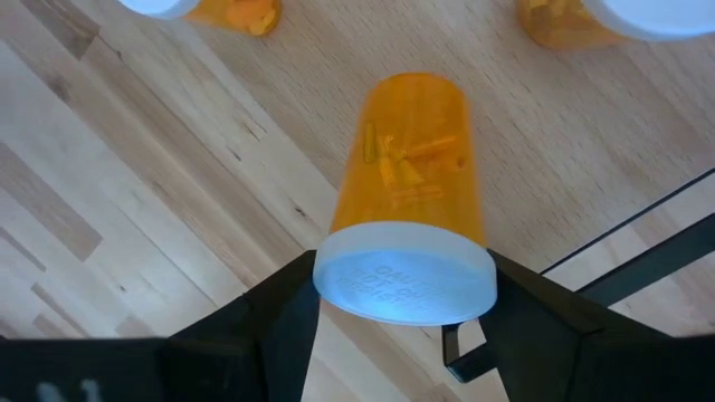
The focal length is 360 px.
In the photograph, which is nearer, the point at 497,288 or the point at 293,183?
the point at 497,288

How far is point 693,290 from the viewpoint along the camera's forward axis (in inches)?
11.45

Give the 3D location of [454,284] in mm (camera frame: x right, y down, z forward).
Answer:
(21, 18, 81)

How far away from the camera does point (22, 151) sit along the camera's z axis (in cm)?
35.9

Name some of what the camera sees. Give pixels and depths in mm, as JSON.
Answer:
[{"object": "orange bottle", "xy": [407, 191], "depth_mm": 86}]

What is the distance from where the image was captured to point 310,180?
0.317 meters

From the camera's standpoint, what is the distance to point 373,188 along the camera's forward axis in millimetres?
90

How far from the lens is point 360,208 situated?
3.48 inches

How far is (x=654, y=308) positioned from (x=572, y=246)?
0.090 m

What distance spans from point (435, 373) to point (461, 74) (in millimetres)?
283

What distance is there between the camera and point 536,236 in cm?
29.9

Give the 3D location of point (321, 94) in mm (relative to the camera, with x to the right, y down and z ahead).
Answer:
(-33, -87, 291)

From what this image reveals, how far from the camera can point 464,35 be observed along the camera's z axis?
0.854 ft

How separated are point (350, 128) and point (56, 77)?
0.277 meters

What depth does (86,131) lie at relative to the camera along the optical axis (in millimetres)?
339

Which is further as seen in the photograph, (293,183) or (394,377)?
(394,377)

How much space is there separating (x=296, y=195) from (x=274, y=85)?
3.76 inches
